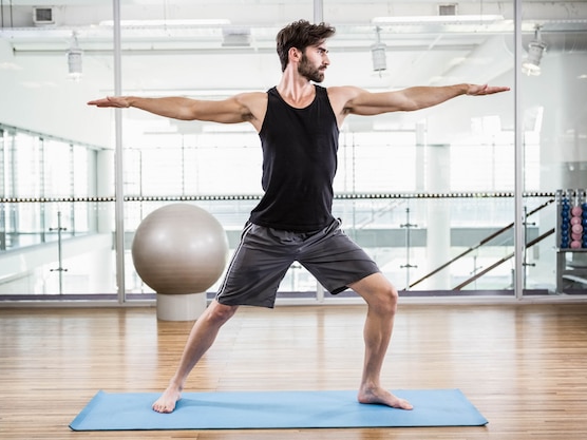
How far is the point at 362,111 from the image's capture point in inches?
101

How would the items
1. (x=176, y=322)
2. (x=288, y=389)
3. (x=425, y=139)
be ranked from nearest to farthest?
1. (x=288, y=389)
2. (x=176, y=322)
3. (x=425, y=139)

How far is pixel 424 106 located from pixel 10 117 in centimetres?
382

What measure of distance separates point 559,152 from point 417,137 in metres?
1.17

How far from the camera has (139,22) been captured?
16.5ft

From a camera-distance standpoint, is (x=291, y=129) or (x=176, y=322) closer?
(x=291, y=129)

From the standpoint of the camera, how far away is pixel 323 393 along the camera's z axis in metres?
2.75

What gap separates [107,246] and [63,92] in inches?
50.1

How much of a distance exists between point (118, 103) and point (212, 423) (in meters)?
1.23

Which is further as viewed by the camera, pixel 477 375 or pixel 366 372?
pixel 477 375

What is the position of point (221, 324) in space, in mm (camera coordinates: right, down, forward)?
(-289, 417, 2563)

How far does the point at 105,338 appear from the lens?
392 cm

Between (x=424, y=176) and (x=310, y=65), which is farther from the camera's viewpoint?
(x=424, y=176)

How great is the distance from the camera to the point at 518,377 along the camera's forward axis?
9.83 feet

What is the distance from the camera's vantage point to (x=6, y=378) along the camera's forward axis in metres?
3.05

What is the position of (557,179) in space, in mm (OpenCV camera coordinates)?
(2146, -326, 5244)

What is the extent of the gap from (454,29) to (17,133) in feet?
11.9

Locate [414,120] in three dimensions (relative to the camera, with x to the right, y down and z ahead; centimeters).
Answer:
(96, -79, 514)

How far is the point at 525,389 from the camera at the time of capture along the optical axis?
9.18 ft

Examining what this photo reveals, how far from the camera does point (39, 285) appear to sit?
17.0 feet

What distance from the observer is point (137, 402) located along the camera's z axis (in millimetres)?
2643

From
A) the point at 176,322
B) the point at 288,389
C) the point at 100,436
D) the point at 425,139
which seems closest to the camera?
the point at 100,436

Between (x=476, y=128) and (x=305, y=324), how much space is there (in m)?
2.17
